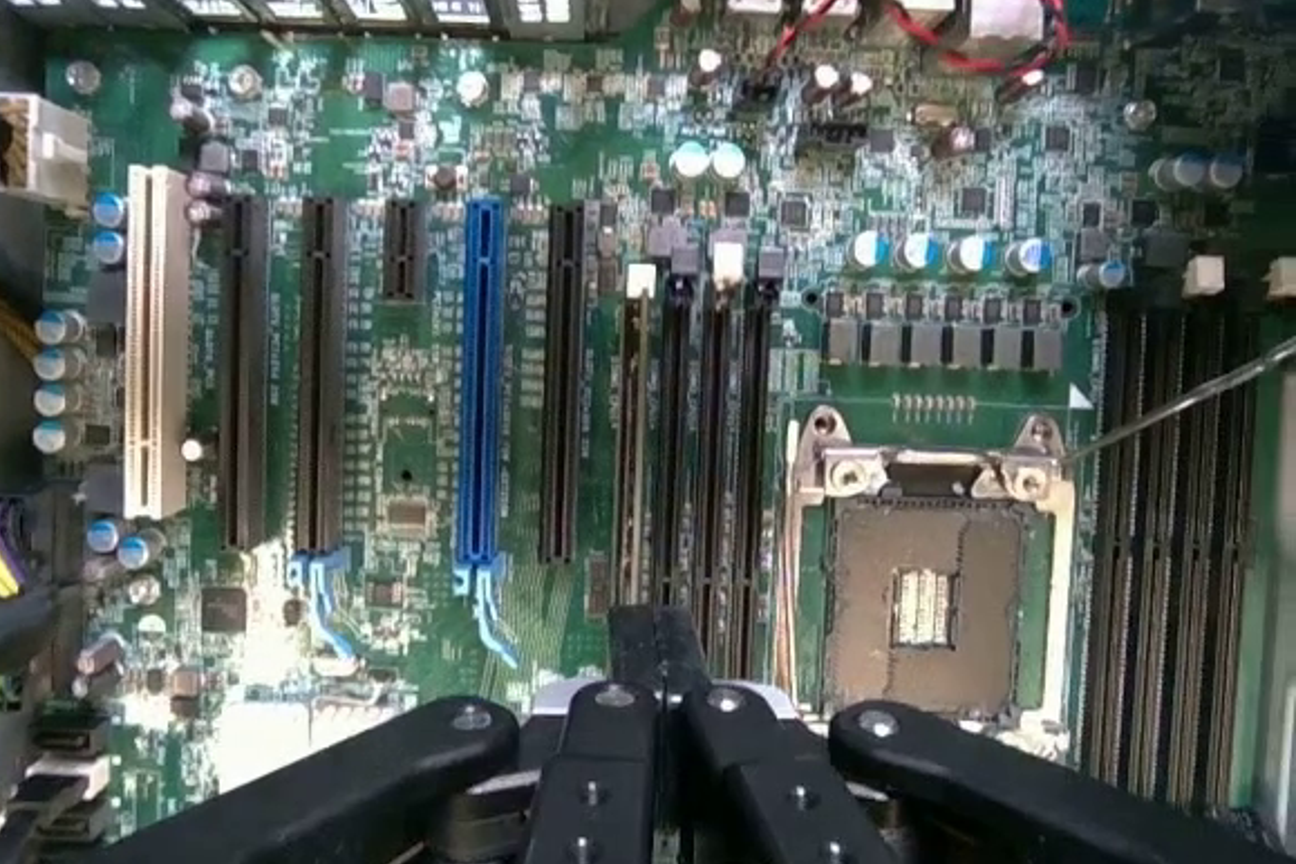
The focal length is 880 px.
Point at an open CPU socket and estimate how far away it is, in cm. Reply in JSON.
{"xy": [927, 587], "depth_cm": 22.7}
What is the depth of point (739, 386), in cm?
22.4
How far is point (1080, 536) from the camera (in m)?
0.227
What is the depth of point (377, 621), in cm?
22.8
